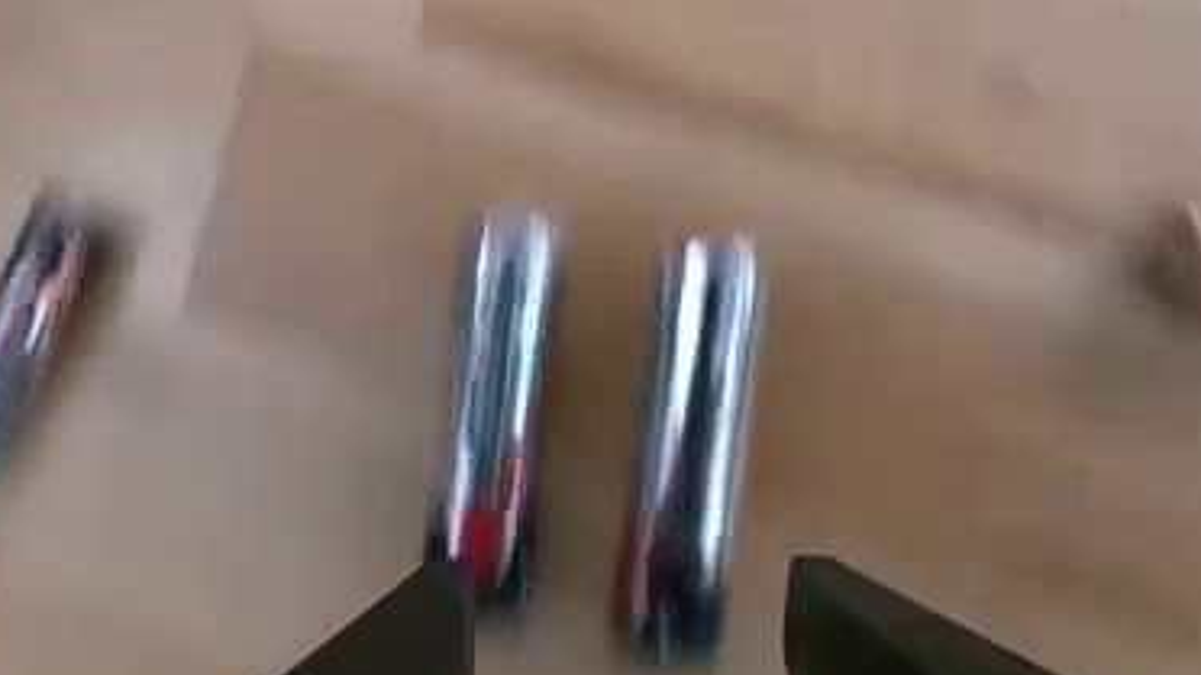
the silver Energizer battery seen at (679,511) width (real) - 1.3 centimeters
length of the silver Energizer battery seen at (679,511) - 5.4 centimeters
